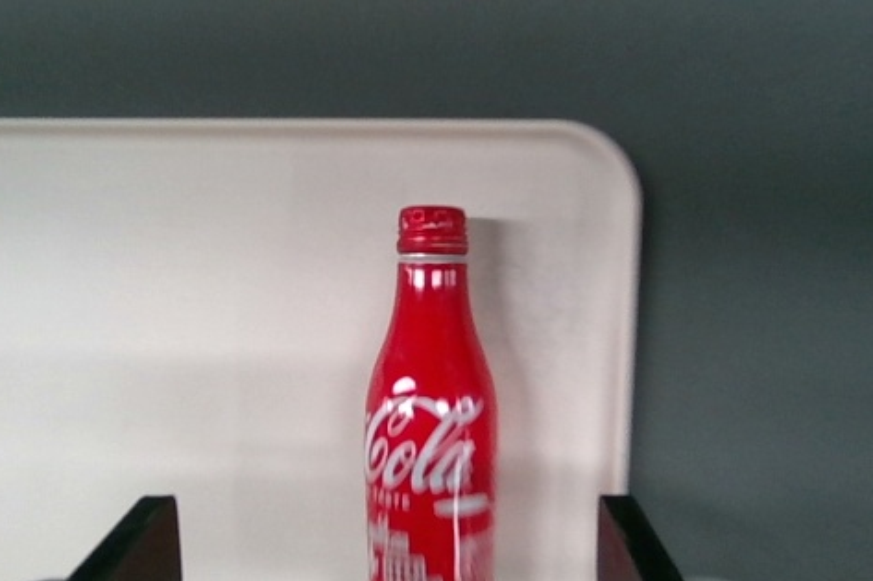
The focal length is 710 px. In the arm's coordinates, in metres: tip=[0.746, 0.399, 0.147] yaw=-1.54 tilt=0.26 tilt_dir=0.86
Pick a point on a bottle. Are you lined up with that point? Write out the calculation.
Bottle: pixel (430, 450)
Spot straight below the gripper: (464, 414)
Gap right in the image ≈ -0.013 m
Gap up in the image ≈ -0.014 m
Image right, in the arm's axes = (cos(yaw), sin(yaw)) = (cos(-1.54), sin(-1.54)) = (0.031, -1.000)
Image up, in the arm's axes = (-sin(yaw), cos(yaw)) = (1.000, 0.031)
Move = gap right × image right + gap up × image up = -0.013 × (0.031, -1.000) + (-0.014) × (1.000, 0.031) = (-0.014, 0.013) m
Goal = tip + move = (0.746, 0.399) + (-0.014, 0.013) = (0.732, 0.412) m
Distance to move = √((-0.014)² + 0.013²) = 0.019 m
Lined up (within 0.02 m)? 0.019 < 0.02, so yes
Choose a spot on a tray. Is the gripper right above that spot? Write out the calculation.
Tray: pixel (106, 340)
Spot straight below the gripper: (464, 414)
Gap right in the image ≈ -0.186 m
Gap up in the image ≈ 0.028 m
Image right, in the arm's axes = (cos(yaw), sin(yaw)) = (cos(-1.54), sin(-1.54)) = (0.031, -1.000)
Image up, in the arm's axes = (-sin(yaw), cos(yaw)) = (1.000, 0.031)
Move = gap right × image right + gap up × image up = -0.186 × (0.031, -1.000) + 0.028 × (1.000, 0.031) = (0.022, 0.187) m
Goal = tip + move = (0.746, 0.399) + (0.022, 0.187) = (0.768, 0.586) m
Distance to move = √(0.022² + 0.187²) = 0.188 m
Lined up (within 0.02 m)? 0.188 ≥ 0.02, so no
